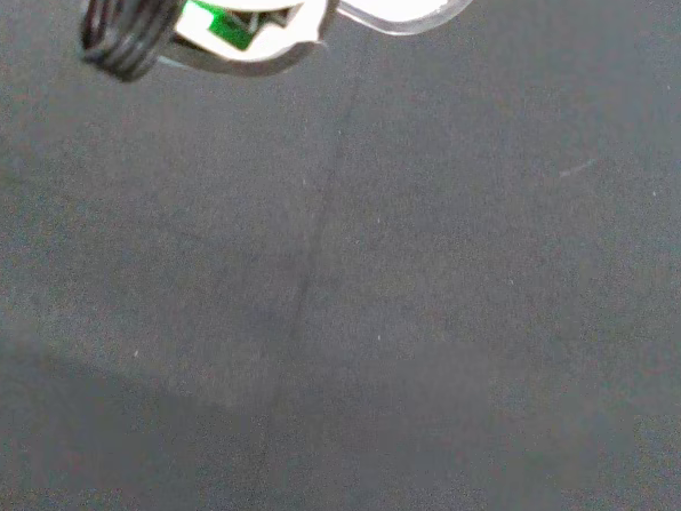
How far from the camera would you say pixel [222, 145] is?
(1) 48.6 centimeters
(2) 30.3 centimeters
2
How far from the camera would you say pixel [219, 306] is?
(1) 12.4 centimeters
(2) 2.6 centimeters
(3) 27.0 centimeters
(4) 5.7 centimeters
3
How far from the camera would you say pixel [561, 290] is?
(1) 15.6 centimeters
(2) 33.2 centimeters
2
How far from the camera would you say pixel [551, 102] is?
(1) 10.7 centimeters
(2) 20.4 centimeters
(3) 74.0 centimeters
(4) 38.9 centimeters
4
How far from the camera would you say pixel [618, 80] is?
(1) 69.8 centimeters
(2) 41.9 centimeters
2
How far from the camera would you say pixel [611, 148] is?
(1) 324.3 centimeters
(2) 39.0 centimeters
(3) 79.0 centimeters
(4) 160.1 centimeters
2
